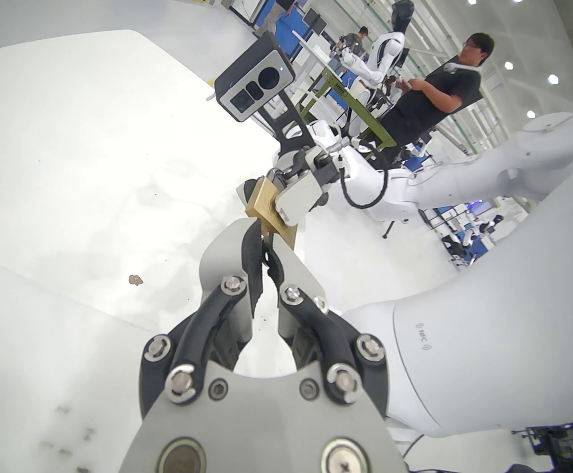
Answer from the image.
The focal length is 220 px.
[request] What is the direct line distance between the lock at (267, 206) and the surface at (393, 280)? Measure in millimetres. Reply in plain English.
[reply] Straight-line distance, the lock at (267, 206) to the surface at (393, 280): 2706 millimeters.
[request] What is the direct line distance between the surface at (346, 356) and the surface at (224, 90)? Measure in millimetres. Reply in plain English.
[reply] Straight-line distance, the surface at (346, 356) to the surface at (224, 90): 208 millimeters.
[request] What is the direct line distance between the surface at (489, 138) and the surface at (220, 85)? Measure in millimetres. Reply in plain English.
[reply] Straight-line distance, the surface at (489, 138) to the surface at (220, 85): 6089 millimeters.
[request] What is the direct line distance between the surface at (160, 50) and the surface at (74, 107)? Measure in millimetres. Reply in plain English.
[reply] Straight-line distance, the surface at (160, 50) to the surface at (74, 107): 362 millimeters.
